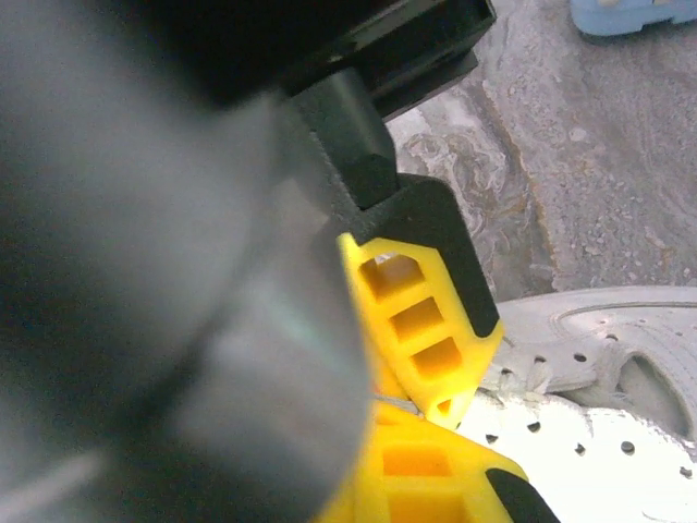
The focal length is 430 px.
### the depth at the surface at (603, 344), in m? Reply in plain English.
In camera coordinates, the surface at (603, 344) has a depth of 0.142 metres.

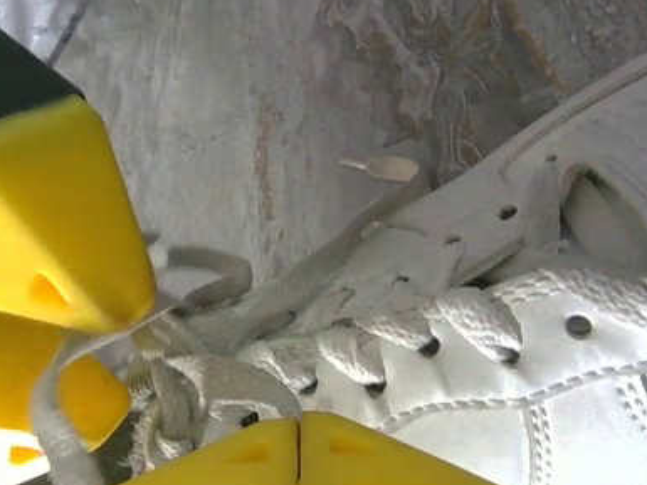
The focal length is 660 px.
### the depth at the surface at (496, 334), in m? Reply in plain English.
In camera coordinates, the surface at (496, 334) has a depth of 0.116 metres.

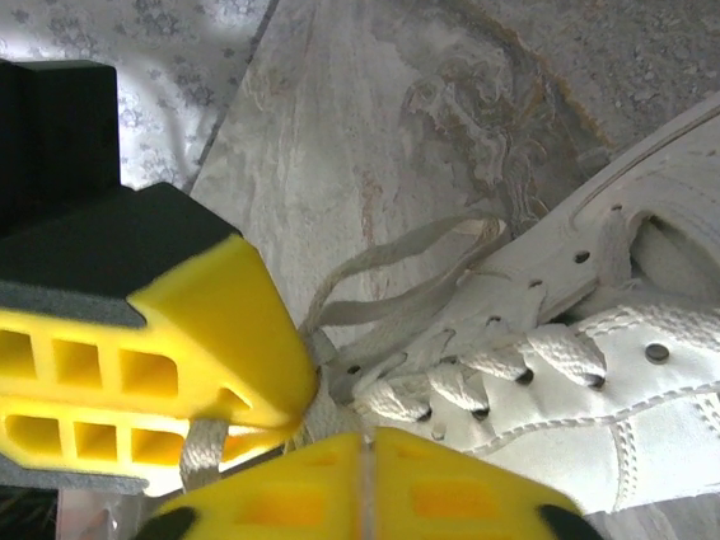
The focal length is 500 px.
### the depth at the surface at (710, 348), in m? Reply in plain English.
In camera coordinates, the surface at (710, 348) has a depth of 0.087 metres.

